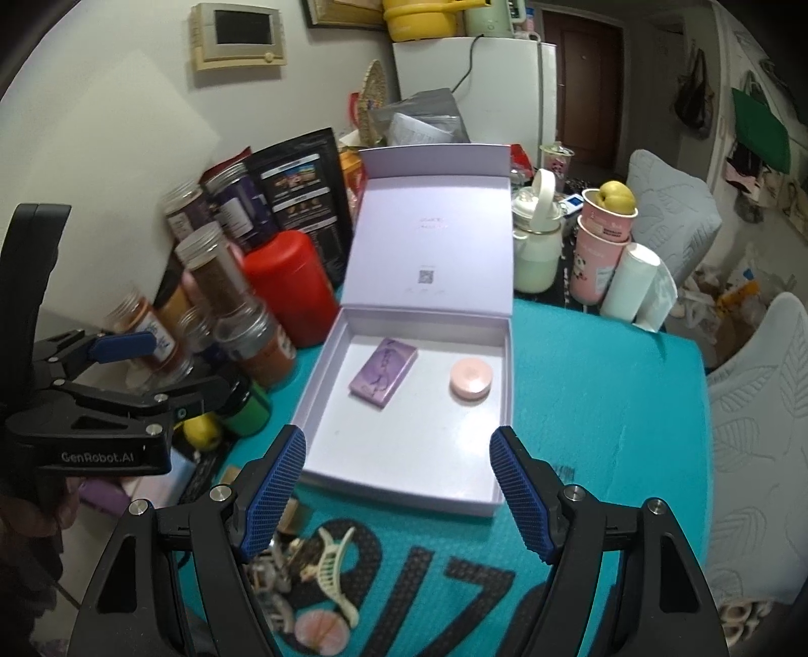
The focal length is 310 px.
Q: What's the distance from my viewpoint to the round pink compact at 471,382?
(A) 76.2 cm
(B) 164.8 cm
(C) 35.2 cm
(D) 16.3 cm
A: (C) 35.2 cm
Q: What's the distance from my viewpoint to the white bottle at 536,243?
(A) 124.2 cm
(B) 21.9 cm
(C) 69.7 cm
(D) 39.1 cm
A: (D) 39.1 cm
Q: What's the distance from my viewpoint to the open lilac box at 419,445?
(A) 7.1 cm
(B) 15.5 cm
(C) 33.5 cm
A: (C) 33.5 cm
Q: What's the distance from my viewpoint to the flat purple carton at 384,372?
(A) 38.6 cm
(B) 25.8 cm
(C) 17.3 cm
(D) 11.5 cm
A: (A) 38.6 cm
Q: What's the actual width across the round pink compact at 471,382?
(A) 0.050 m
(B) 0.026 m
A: (A) 0.050 m
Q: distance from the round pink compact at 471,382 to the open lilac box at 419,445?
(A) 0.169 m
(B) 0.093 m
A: (B) 0.093 m
